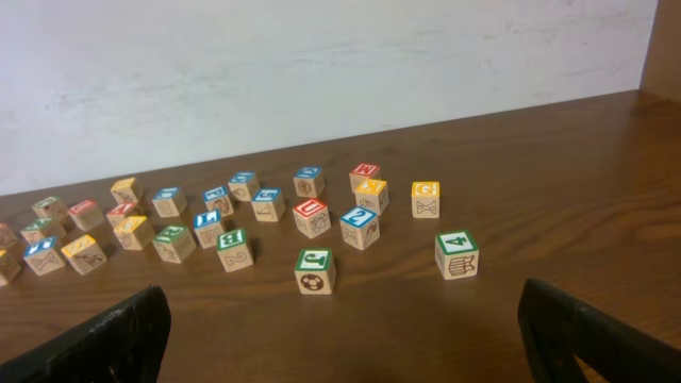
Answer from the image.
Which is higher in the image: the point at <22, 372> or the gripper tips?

the gripper tips

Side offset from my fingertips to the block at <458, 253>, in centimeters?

right: 10.3

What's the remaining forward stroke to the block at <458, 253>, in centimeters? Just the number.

17.7

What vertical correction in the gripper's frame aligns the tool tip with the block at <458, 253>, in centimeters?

down: 10.2

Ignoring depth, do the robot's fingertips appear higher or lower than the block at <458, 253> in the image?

lower

